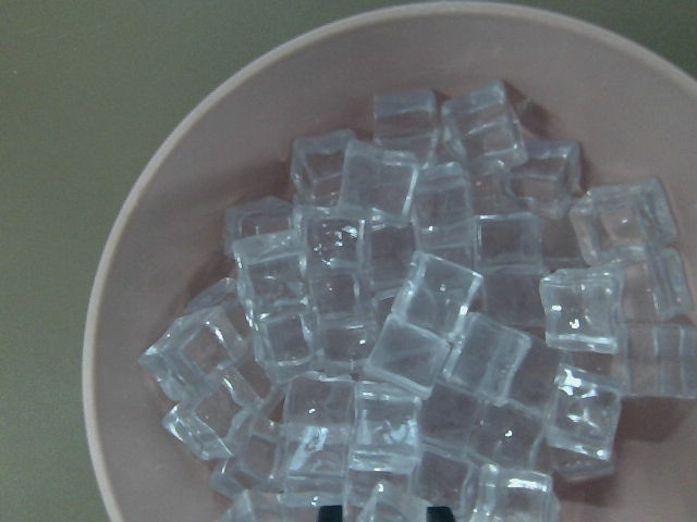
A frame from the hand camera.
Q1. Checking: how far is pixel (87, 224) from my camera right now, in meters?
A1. 0.248

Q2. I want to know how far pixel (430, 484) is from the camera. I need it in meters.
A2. 0.171

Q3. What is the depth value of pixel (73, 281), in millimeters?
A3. 248

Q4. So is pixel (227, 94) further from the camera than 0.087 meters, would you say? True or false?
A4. True

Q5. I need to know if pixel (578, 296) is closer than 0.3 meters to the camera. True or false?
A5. True

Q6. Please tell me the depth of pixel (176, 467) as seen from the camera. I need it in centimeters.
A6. 16.2

